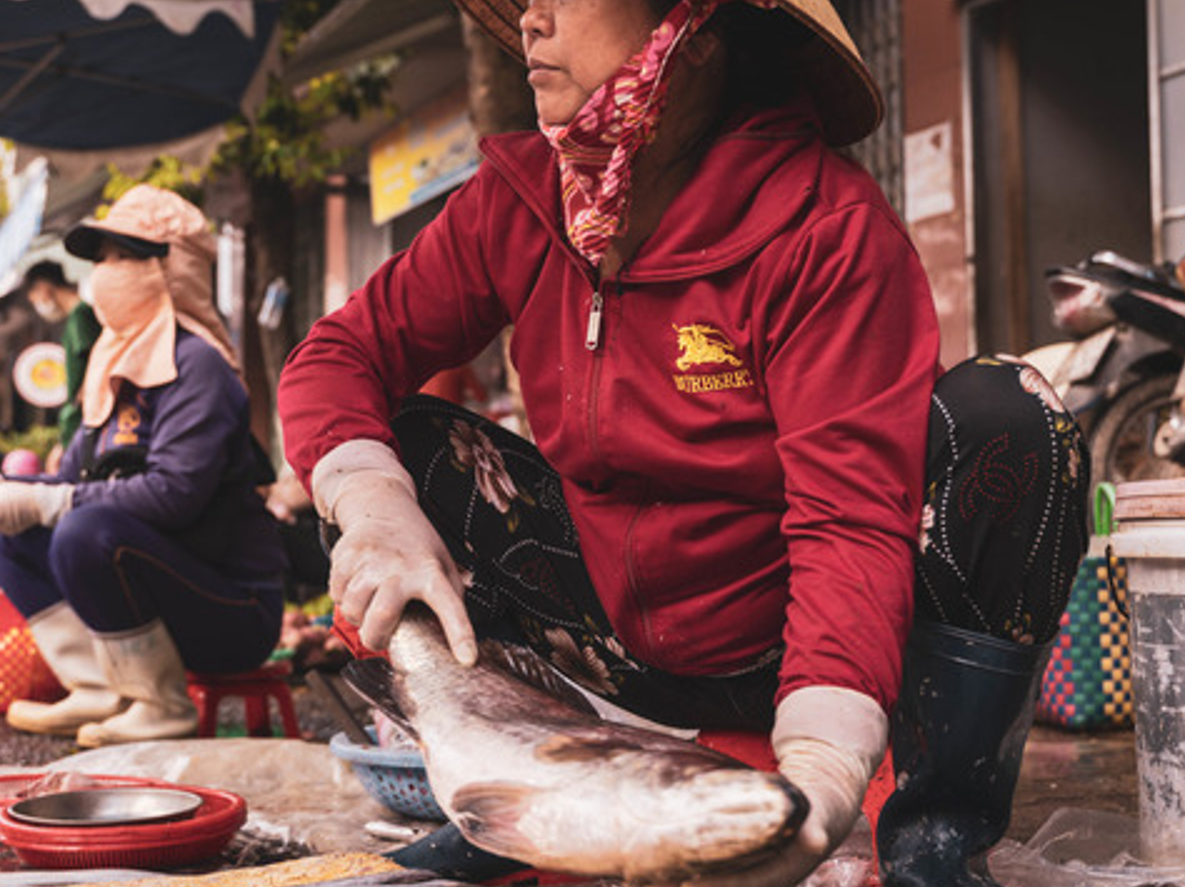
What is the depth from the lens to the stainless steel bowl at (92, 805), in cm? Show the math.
Edge pixels: (4, 811), (202, 802)
True span parallel to the image plane ≈ 32.5 cm
Span in the image = sqrt((202 - 4)^2 + (811 - 802)^2) = 198 px
Focal length ≈ 1520 px
Depth = focal length * true span / span in the image = 1520 * 32.5 / 198 = 249.5 cm
